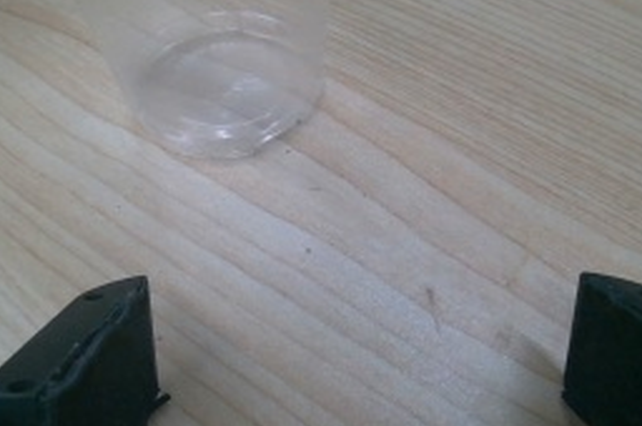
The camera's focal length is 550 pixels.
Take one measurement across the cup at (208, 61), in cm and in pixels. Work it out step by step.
True span ≈ 5.0 cm
Opposite edges: (109, 61), (322, 61)
Span in the image = 322 - 109 = 213 px
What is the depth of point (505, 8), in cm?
15.8
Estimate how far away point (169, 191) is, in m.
0.126
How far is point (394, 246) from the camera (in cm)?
11.8
